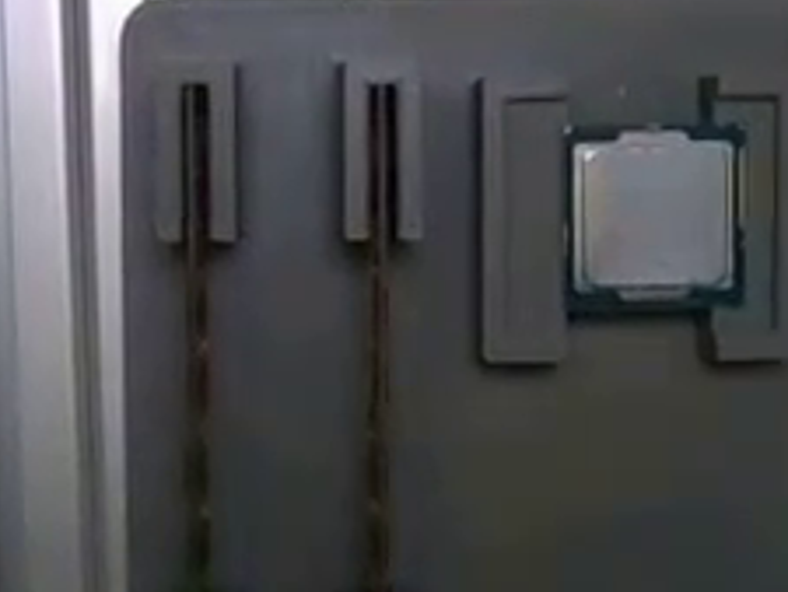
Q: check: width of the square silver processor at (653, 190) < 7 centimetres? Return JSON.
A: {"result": true}
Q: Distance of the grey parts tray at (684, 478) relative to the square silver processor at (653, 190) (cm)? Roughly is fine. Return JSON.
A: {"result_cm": 6}
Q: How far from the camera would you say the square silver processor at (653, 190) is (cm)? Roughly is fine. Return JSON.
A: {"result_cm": 27}
